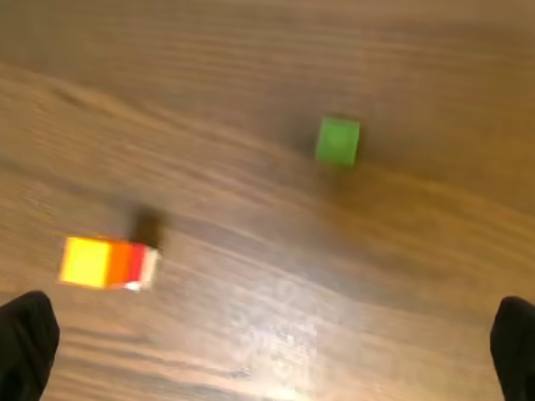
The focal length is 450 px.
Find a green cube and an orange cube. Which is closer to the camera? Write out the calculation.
Green cube: at (337, 141), depth ≈ 33.4 cm
Orange cube: at (107, 263), depth ≈ 27.8 cm
Comparison: 27.8 < 33.4
Answer: orange cube
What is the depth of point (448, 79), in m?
0.348
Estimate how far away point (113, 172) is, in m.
0.383
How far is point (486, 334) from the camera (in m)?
0.304
